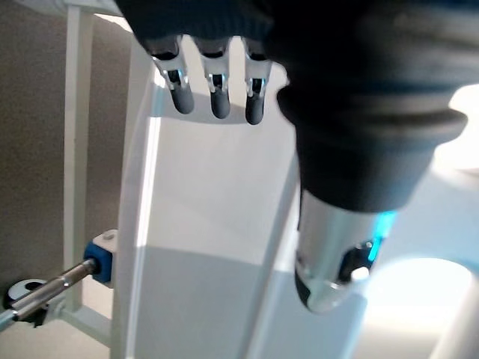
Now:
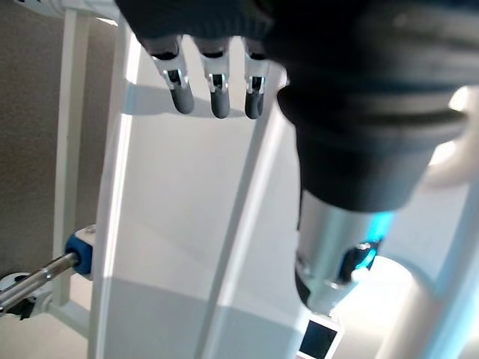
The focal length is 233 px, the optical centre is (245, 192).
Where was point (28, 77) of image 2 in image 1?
[29, 79]
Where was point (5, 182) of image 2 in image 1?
[11, 188]
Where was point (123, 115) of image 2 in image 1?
[150, 116]
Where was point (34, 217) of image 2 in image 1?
[42, 222]
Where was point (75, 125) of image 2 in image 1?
[82, 127]
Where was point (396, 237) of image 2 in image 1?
[455, 237]
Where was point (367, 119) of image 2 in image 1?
on the gripper
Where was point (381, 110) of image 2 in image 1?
on the gripper
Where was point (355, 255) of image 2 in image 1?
on the gripper
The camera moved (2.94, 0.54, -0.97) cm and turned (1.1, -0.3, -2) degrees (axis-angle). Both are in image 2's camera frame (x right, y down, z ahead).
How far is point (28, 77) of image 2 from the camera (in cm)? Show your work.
Match in image 1: (29, 79)
Lens distortion: small
With the camera's turn undone = (29, 79) rotated by (-1.1, 0.3, 2) degrees = (37, 78)
Disparity in x = 37 - 28 = 9 px, too small to triangulate
Estimated depth ≈ 47.8 cm
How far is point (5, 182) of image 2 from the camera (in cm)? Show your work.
Match in image 1: (11, 188)
Lens distortion: small
With the camera's turn undone = (11, 188) rotated by (-1.1, 0.3, 2) degrees = (14, 184)
Disparity in x = 14 - 5 = 9 px, too small to triangulate
Estimated depth ≈ 51.0 cm
